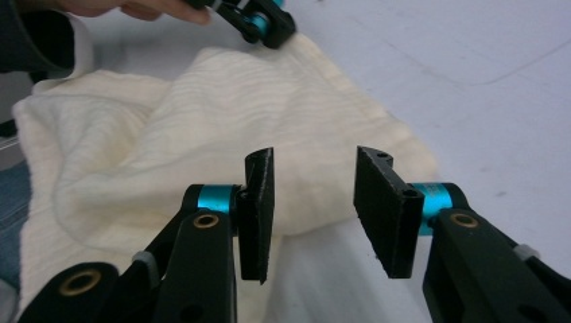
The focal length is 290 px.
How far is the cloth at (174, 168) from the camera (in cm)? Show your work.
Real size: about 24.0 cm
Opposite edges: (33, 190), (411, 133)
Apparent size = sqrt((411 - 33)^2 + (190 - 133)^2) = 382 px
Distance = focal length * real size / apparent size = 290 * 24.0 / 382 = 18.2 cm
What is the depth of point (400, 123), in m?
0.168
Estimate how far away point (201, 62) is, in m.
0.199
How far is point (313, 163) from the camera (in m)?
0.148
